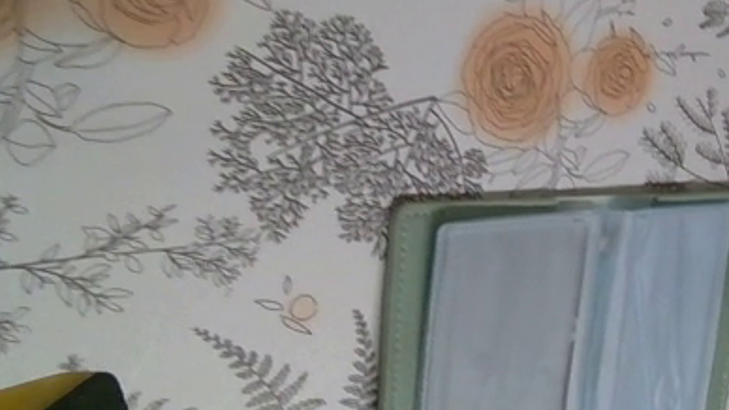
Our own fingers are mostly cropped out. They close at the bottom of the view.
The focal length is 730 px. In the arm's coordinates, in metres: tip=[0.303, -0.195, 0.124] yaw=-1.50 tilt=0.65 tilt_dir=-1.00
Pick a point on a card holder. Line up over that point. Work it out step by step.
Card holder: at (560, 330)
Where the gripper would land: (237, 217)
Gap right in the picture ~ 0.100 m
Gap up in the picture ~ -0.053 m
Picture right, in the arm's axes = (cos(yaw), sin(yaw)) = (cos(-1.50), sin(-1.50)) = (0.071, -0.997)
Picture up, in the arm's axes = (-sin(yaw), cos(yaw)) = (0.997, 0.071)
Move = gap right * picture right + gap up * picture up = 0.100 * (0.071, -0.997) + (-0.053) * (0.997, 0.071) = (-0.046, -0.103) m
Target = tip + move = (0.303, -0.195) + (-0.046, -0.103) = (0.257, -0.298) m
Length of the move = sqrt((-0.046)**2 + (-0.103)**2) = 0.113 m
Already lined up (within 0.02 m)? 0.113 >= 0.02, so no
